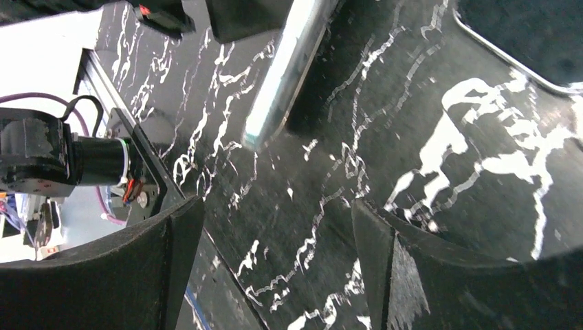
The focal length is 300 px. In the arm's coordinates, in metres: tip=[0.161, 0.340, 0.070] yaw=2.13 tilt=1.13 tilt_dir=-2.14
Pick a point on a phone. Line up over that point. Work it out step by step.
Phone: at (529, 30)
Where the gripper would land: (336, 200)
Error right in the image ≈ 0.101 m
Error up in the image ≈ 0.073 m
Image right, in the arm's axes = (cos(yaw), sin(yaw)) = (cos(2.13), sin(2.13)) = (-0.531, 0.848)
Image up, in the arm's axes = (-sin(yaw), cos(yaw)) = (-0.848, -0.531)
Move = error right * image right + error up * image up = 0.101 * (-0.531, 0.848) + 0.073 * (-0.848, -0.531) = (-0.116, 0.047) m
Target = tip + move = (0.161, 0.340) + (-0.116, 0.047) = (0.045, 0.387) m
Length of the move = sqrt((-0.116)^2 + 0.047^2) = 0.125 m
Lined up to begin with (within 0.02 m)? 0.125 >= 0.02, so no
